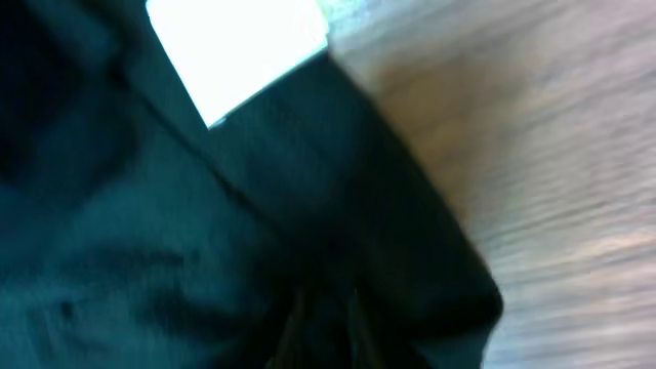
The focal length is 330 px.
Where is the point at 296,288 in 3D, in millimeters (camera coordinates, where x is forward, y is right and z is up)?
(95, -8, -30)

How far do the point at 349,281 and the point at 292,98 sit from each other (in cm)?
5.2

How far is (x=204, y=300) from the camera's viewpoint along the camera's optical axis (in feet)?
0.33

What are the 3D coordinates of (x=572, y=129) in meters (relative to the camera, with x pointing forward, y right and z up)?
(0.078, 0.059, 0.013)

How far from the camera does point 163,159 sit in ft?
0.29

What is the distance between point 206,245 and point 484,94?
8.2 centimetres

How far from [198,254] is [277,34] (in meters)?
0.06

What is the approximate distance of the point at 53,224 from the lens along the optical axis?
9.7cm

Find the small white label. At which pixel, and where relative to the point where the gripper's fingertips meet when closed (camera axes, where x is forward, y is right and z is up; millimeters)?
(241,46), offset (-16, -20, 67)

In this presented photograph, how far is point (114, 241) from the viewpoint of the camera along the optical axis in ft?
0.32

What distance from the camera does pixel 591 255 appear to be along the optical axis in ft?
0.28

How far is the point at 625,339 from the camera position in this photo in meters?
0.09

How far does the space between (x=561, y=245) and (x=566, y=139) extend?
0.03 m

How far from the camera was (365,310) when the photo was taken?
0.08 metres

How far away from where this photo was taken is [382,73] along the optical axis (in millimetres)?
79
